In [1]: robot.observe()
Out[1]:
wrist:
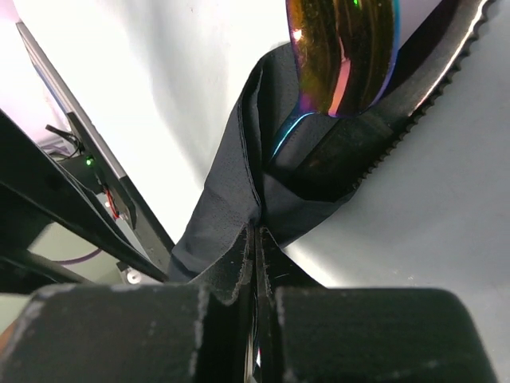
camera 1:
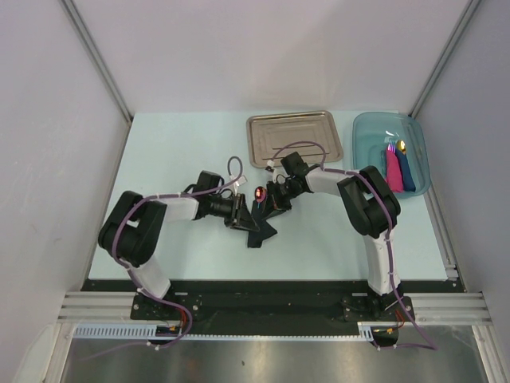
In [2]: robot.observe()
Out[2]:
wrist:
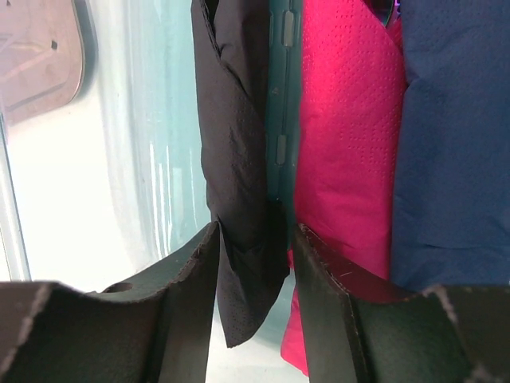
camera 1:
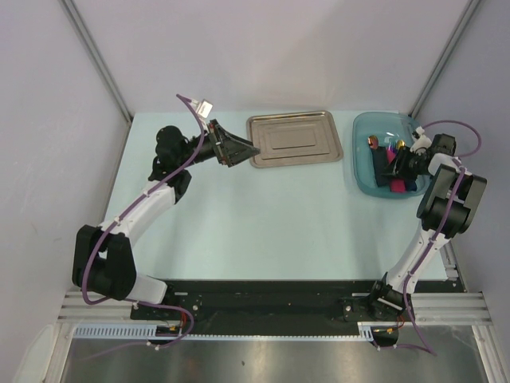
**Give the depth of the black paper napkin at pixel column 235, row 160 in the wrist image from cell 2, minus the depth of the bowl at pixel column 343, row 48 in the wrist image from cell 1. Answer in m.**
0.054 meters

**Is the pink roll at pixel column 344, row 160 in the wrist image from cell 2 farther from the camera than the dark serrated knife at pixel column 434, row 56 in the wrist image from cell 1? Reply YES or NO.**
YES

